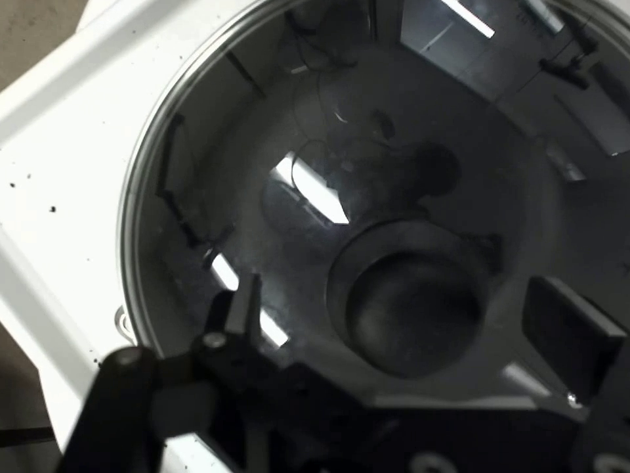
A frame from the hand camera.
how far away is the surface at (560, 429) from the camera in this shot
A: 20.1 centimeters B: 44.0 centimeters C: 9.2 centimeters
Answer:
C
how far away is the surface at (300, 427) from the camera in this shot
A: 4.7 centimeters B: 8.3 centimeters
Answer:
B
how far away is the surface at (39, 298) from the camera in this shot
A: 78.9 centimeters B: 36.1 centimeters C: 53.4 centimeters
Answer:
B
